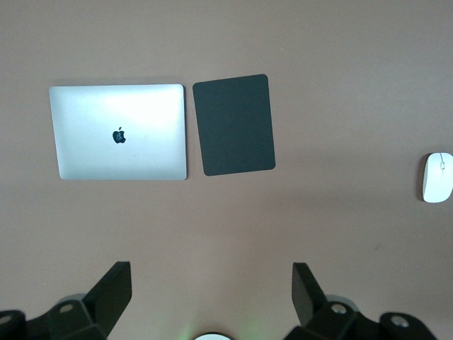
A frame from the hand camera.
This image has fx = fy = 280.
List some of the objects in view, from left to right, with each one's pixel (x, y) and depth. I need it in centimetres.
silver laptop: [127, 132], 61.8 cm
black mouse pad: [234, 120], 60.8 cm
white computer mouse: [437, 187], 59.6 cm

